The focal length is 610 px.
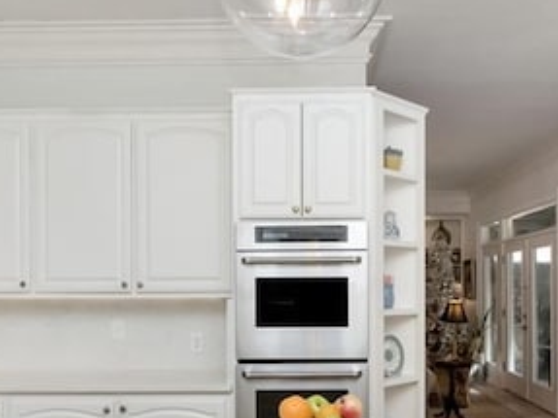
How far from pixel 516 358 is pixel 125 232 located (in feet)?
19.8

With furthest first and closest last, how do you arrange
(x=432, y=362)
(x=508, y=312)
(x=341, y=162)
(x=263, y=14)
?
(x=508, y=312) → (x=432, y=362) → (x=341, y=162) → (x=263, y=14)

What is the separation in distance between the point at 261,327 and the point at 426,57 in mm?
2074

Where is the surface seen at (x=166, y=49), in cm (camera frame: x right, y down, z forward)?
(-64, -90, 367)

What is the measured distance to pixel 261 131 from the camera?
3193 millimetres

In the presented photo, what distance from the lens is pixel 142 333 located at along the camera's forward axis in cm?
358

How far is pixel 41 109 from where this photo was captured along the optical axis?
347cm

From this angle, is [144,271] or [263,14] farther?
[144,271]

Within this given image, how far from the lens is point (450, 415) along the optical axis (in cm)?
619

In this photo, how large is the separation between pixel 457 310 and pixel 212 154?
14.7ft

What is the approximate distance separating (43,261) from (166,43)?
141cm

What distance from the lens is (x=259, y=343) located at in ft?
9.95

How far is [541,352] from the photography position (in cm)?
673

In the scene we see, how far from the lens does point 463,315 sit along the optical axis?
269 inches

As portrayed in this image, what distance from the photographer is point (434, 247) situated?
9.02 m

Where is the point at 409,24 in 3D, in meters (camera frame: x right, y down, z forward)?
(0.72, -1.00, 3.49)

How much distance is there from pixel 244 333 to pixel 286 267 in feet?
1.30

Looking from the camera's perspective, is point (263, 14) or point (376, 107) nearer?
point (263, 14)

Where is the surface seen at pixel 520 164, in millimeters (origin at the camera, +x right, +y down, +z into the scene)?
(2779, -496, 7075)

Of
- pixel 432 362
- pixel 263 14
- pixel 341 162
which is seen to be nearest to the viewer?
pixel 263 14

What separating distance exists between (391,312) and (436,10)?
5.25 feet

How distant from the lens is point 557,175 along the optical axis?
242 inches

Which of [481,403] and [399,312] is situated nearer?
[399,312]
